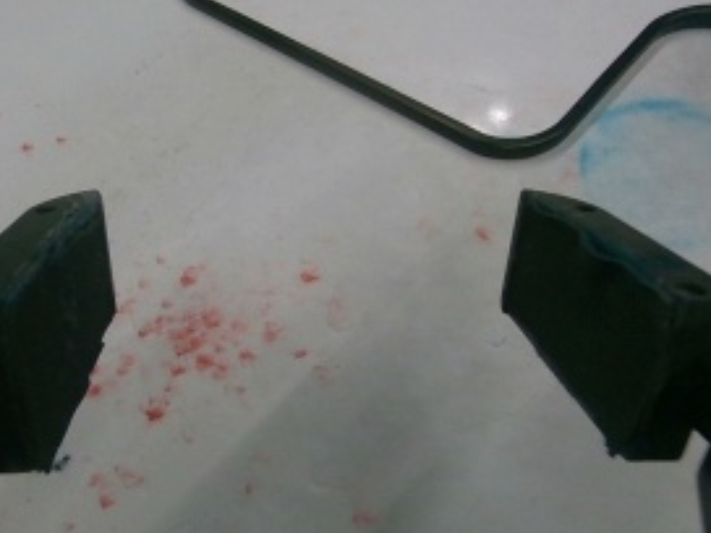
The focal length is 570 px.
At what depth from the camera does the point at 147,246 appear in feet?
0.502

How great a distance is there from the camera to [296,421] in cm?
12.7

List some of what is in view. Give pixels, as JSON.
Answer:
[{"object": "smudged blue ring", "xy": [686, 168]}]

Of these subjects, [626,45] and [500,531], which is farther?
[626,45]

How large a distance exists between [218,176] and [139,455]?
0.081m

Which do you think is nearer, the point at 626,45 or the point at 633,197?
the point at 633,197

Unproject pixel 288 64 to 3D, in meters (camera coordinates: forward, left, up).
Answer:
(0.187, 0.023, 0.067)

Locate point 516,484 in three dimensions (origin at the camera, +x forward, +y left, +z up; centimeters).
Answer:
(11.9, -3.2, -4.4)

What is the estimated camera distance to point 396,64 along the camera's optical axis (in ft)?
0.586

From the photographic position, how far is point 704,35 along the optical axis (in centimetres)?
18.0

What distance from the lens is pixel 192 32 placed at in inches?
7.86

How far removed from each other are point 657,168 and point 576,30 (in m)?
0.053

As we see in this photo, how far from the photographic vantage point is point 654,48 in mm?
178

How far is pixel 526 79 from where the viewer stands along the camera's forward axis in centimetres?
17.1

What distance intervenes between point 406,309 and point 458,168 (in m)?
0.046

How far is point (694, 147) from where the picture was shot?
0.160 meters

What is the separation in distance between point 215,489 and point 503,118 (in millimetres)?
122

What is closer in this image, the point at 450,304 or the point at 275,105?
the point at 450,304
